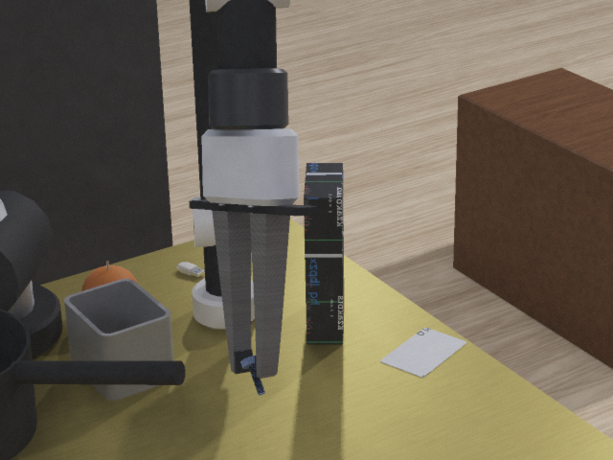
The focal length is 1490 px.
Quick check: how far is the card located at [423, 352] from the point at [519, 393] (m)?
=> 0.12 m
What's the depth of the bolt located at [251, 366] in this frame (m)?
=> 1.09 m
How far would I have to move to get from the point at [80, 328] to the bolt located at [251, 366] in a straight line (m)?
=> 0.45 m
